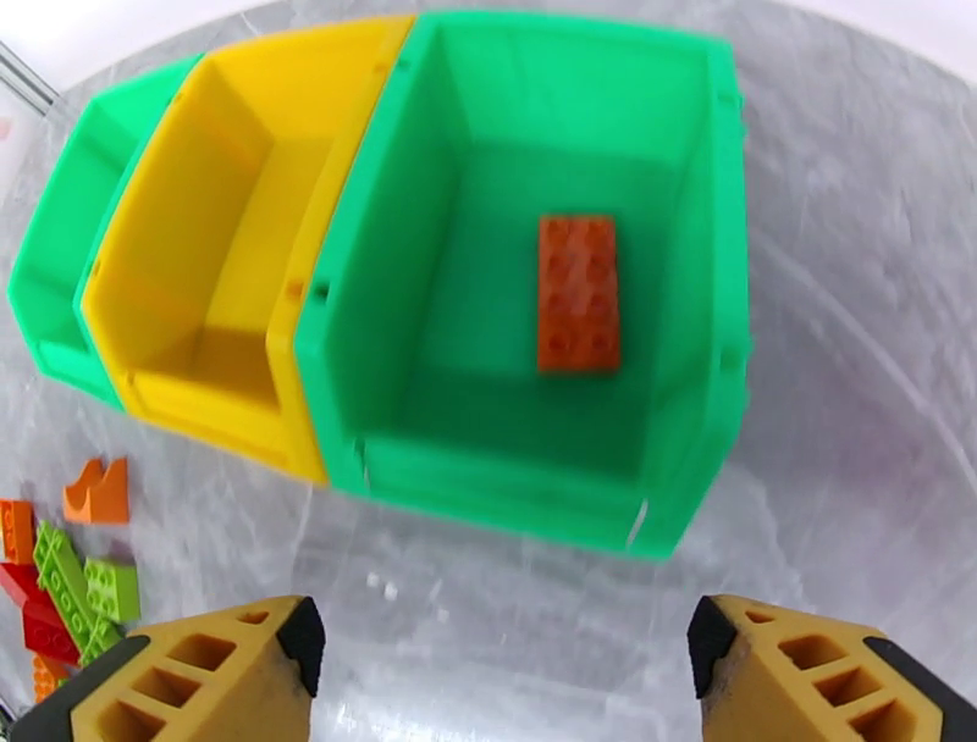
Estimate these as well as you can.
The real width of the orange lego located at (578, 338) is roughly 30 millimeters.
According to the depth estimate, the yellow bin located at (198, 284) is 220 millimeters from the camera.
